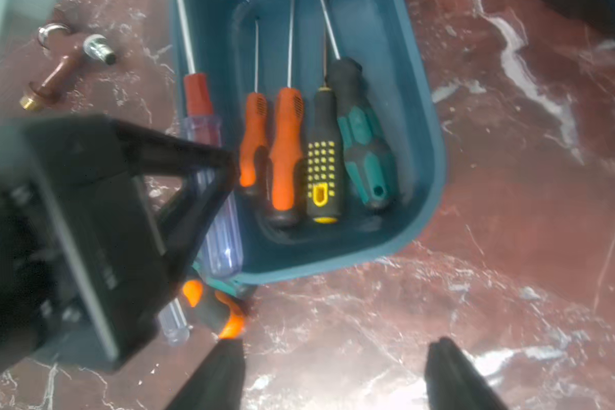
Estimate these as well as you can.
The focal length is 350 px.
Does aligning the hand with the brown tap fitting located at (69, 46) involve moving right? no
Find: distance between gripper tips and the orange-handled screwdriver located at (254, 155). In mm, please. I'd put it at 191 millimetres.
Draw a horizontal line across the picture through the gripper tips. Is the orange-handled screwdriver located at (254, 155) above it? Yes.
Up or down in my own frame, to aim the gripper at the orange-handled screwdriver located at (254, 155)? It's down.
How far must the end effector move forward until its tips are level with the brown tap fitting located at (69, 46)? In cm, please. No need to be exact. About 31 centimetres, forward only.
